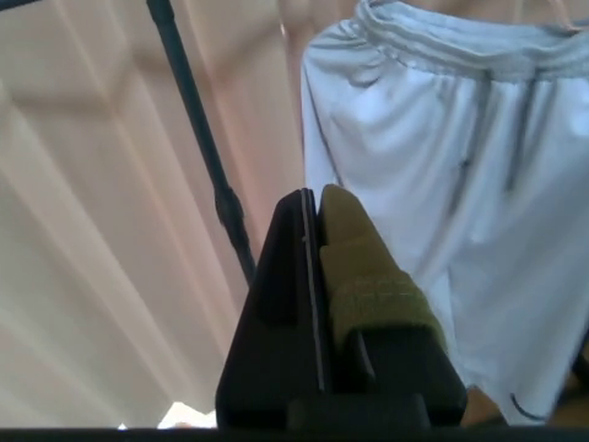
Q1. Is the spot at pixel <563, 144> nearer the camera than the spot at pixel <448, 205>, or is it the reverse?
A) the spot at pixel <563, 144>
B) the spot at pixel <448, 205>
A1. A) the spot at pixel <563, 144>

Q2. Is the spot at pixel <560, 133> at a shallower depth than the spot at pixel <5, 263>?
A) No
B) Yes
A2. B) Yes

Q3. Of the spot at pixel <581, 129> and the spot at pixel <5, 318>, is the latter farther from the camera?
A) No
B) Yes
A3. B) Yes

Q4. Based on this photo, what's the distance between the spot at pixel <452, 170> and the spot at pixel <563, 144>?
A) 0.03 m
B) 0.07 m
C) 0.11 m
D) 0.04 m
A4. C) 0.11 m

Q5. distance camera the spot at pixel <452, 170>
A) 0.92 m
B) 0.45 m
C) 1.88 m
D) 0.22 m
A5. B) 0.45 m

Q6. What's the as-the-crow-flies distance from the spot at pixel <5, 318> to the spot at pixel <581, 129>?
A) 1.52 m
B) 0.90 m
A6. B) 0.90 m

